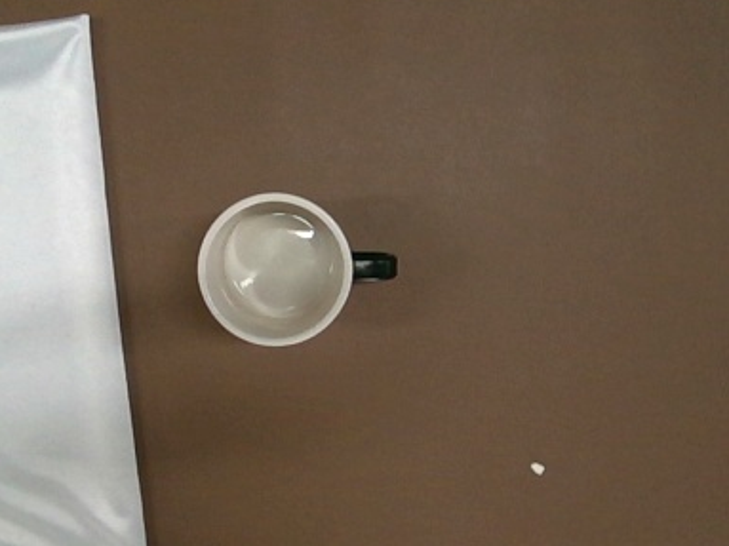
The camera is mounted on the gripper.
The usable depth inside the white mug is 0.080 m.
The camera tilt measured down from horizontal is 84 deg.
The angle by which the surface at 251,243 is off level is 6 deg.
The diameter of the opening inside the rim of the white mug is 0.087 m.
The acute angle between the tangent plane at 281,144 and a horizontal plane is 0 deg.
